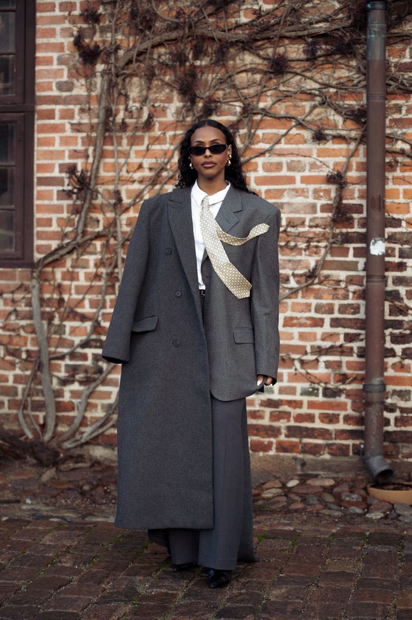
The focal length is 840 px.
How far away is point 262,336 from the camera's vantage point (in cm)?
352

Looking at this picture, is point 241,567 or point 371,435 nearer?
point 241,567

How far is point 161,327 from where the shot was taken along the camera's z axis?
11.8 ft

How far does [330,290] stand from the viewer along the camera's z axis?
4973 millimetres

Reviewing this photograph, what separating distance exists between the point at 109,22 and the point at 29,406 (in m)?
2.45

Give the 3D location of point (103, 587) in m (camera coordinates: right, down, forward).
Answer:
(-0.42, 1.14, 3.47)

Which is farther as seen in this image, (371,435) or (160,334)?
(371,435)

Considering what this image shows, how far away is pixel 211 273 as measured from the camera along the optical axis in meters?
3.55

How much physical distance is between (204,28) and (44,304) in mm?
1955

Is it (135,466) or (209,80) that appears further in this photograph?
(209,80)

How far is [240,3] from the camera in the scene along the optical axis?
500cm

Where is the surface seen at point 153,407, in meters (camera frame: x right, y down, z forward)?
(-0.22, 0.42, 3.59)

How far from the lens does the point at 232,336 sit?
3531 mm

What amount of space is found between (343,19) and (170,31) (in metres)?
1.03

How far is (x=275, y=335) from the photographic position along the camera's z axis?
356cm

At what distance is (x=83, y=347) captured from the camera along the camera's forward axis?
5.32 m

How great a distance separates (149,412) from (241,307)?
1.95 feet

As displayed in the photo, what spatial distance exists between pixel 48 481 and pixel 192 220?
2161 millimetres

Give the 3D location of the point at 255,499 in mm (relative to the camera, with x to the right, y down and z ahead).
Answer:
(282, 1078, 4781)

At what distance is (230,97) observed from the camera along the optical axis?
5035 millimetres

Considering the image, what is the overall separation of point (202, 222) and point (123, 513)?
1284mm
